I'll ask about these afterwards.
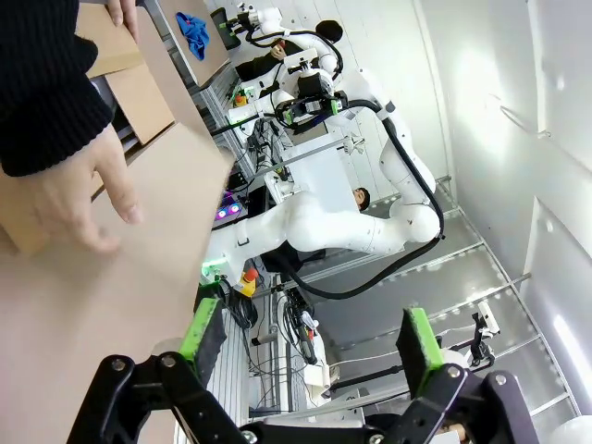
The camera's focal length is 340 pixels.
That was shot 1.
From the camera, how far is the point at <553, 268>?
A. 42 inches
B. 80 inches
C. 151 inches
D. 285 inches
B.
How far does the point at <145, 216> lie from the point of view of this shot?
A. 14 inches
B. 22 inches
B.
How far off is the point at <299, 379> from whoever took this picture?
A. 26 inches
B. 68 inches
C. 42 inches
C.
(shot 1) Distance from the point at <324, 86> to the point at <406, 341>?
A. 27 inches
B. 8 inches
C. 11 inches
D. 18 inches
A.
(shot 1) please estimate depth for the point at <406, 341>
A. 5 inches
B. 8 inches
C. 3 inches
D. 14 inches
A.
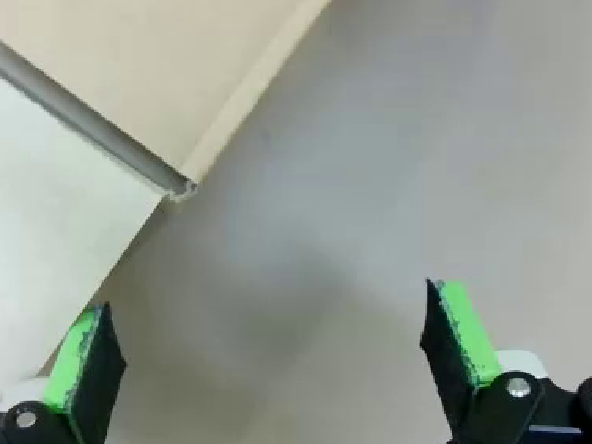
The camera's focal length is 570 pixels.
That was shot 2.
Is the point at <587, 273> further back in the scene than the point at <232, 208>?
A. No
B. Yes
B.
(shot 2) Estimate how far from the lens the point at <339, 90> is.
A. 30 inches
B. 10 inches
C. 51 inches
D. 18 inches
B.
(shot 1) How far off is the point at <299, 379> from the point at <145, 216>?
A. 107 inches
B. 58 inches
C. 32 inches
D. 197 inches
C.
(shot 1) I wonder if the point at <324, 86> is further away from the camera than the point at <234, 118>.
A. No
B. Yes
A.
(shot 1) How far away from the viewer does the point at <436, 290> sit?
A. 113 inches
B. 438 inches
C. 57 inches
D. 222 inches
A.
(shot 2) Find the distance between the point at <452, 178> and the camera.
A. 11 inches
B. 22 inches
A.
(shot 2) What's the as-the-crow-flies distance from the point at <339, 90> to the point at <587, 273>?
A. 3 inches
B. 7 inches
B.
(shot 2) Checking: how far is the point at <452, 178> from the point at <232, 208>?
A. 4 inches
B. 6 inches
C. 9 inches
A.
